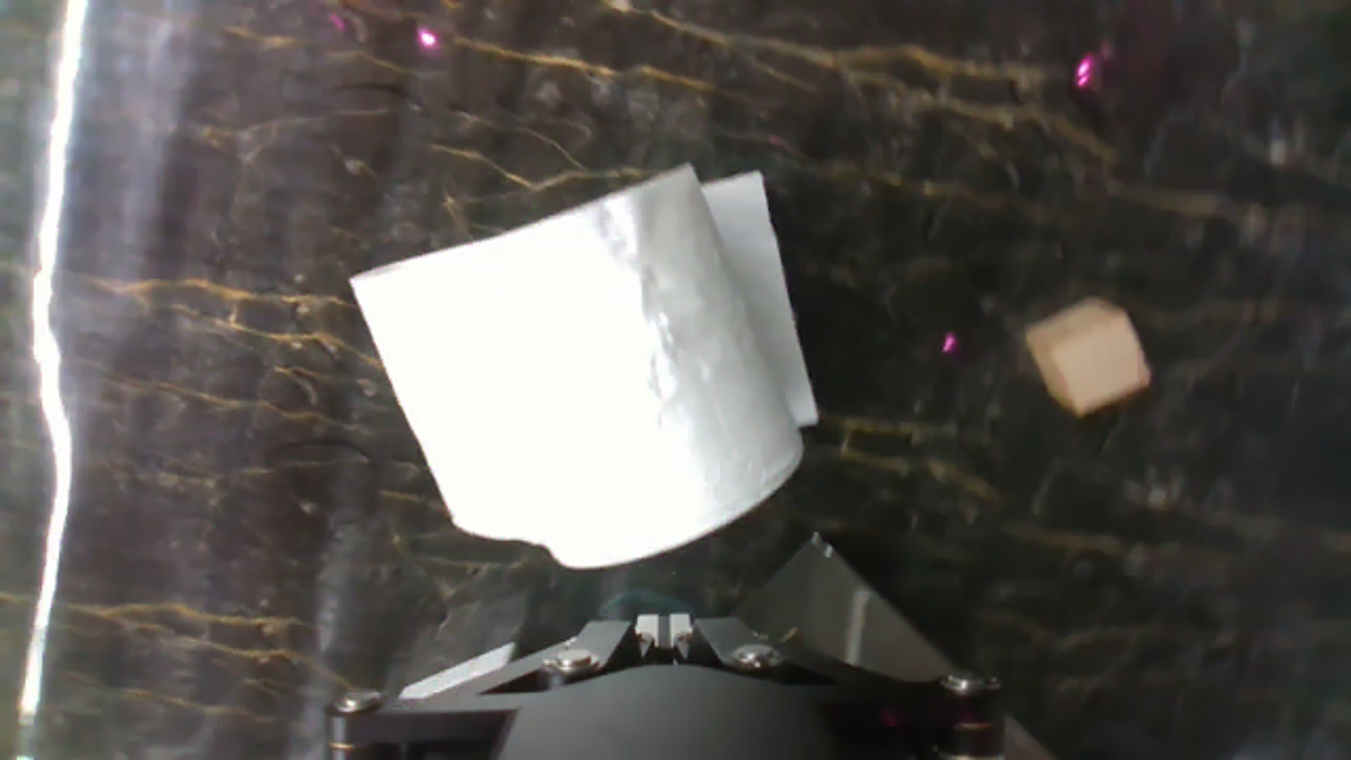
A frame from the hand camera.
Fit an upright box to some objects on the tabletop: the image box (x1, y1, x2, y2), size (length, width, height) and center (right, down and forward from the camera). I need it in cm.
wooden block: [1026, 298, 1150, 416], [3.4, 3.3, 3.0], [15.1, -1.0, 35.7] cm

